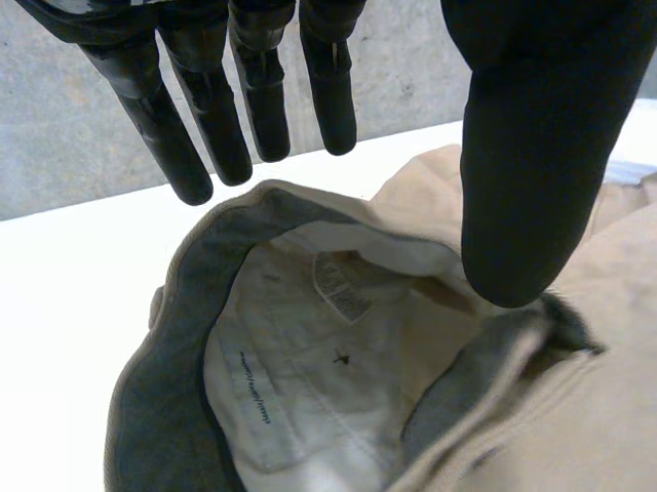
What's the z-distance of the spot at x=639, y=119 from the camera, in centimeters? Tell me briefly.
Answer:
The spot at x=639, y=119 is at a depth of 62.3 centimeters.
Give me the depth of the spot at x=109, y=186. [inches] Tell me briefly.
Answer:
Along the camera's viewing axis, the spot at x=109, y=186 is 24.2 inches out.
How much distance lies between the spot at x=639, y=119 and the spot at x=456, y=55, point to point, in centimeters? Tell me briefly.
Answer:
The straight-line distance between the spot at x=639, y=119 and the spot at x=456, y=55 is 31.5 centimeters.
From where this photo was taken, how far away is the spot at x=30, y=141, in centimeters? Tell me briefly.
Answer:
The z-distance from the camera to the spot at x=30, y=141 is 55.6 centimeters.
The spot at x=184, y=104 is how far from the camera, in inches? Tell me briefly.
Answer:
Looking through the camera, the spot at x=184, y=104 is about 23.8 inches away.
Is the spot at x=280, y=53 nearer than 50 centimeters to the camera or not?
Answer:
no
